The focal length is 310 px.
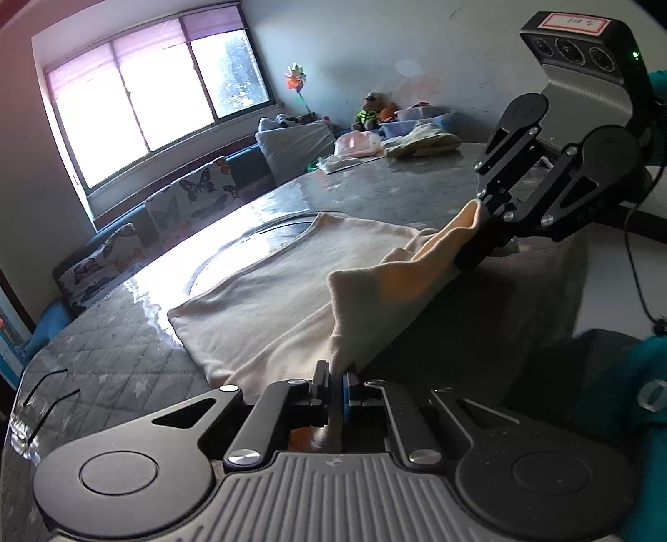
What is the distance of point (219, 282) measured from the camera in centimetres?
39.3

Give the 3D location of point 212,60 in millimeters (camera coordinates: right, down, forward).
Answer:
(-1183, -2241, 2174)

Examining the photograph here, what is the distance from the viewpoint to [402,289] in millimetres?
166

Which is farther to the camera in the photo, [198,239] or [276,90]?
[276,90]

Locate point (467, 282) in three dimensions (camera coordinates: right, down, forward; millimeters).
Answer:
(119, -10, 264)

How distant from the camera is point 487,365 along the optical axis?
19.1cm

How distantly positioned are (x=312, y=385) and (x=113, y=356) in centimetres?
38.4

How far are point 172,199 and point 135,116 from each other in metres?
1.265

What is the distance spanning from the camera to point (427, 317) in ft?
0.806

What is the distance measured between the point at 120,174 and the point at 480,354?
2805mm

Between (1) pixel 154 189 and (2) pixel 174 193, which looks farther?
(1) pixel 154 189

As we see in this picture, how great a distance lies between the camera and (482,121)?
1.414 m

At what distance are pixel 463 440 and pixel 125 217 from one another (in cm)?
207.2

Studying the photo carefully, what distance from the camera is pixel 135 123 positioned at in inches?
77.83

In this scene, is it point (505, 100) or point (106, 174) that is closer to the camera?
point (505, 100)

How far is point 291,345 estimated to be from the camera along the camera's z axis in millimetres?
235

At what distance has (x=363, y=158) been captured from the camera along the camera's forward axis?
76.7 centimetres

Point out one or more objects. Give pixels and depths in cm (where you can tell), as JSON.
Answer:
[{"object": "table", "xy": [125, 375], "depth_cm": 29.9}, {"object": "window", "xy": [159, 100]}, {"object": "sofa", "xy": [188, 200], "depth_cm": 169.3}, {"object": "round glass disc", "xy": [250, 250]}, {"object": "cream garment", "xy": [267, 300], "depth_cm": 33.7}]
